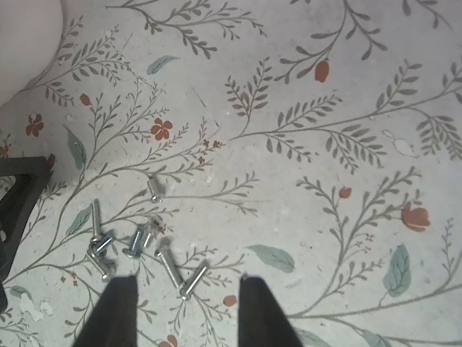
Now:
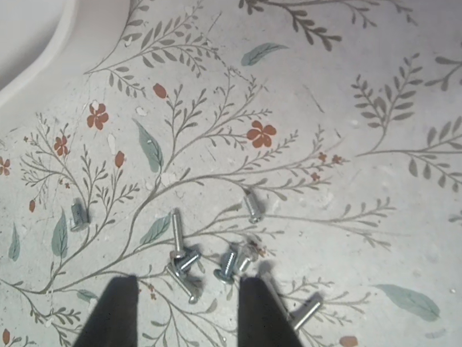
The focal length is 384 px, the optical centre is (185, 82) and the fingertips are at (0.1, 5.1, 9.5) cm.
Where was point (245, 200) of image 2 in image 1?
[149, 185]
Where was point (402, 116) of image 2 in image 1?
[260, 105]
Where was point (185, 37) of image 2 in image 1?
[105, 54]
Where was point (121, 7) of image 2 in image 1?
[55, 33]
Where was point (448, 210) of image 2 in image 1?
[295, 176]
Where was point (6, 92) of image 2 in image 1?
out of view
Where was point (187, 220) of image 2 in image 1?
[104, 209]
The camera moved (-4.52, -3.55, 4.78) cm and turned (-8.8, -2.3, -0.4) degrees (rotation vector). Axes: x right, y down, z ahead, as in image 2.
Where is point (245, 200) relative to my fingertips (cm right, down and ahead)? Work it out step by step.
Same point in image 1: (149, 185)
Lens distortion: small
Without the rotation = (149, 185) rotated by (8.8, 2.3, 0.4) degrees = (165, 123)
Disparity in x = 165 - 245 = -80 px
Pixels from centre = 165 - 185 = -20 px
Depth = (focal length · move right - pixels from centre · move ahead) / disparity = (384 · (-4.52) - (-20) · 4.78) / (-80) = (-1735.68 - (-95.6)) / (-80) = -1640.08 / (-80) = 20.5 cm
Right of the camera ≈ 3.2 cm
Down from the camera ≈ 5.9 cm
Offset = (right, down, depth) - fingertips = (3.2, 5.9, 20.5) - (0.1, 5.1, 9.5) = (3.1, 0.8, 11.0) cm
Is that point where the fingertips would close? no
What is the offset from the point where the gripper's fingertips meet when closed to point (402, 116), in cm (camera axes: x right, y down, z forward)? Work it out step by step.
Same point in image 1: (260, 105)
Lens distortion: small
Without the rotation = (260, 105) rotated by (8.8, 2.3, 0.4) degrees = (276, 46)
Disparity in x = 276 - 402 = -126 px
Pixels from centre = 276 - 185 = 91 px
Depth = (focal length · move right - pixels from centre · move ahead) / disparity = (384 · (-4.52) - 91 · 4.78) / (-126) = (-1735.68 - 434.98) / (-126) = -2170.66 / (-126) = 17.2 cm
Right of the camera = (x - centre x) · depth / focal length = (402 - 185) · 17.2 / 384 = 9.7 cm
Down from the camera = (y - centre y) · depth / focal length = (116 - 82) · 17.2 / 384 = 1.5 cm
Offset = (right, down, depth) - fingertips = (9.7, 1.5, 17.2) - (0.1, 5.1, 9.5) = (9.6, -3.6, 7.7) cm
Is that point where the fingertips would close? no
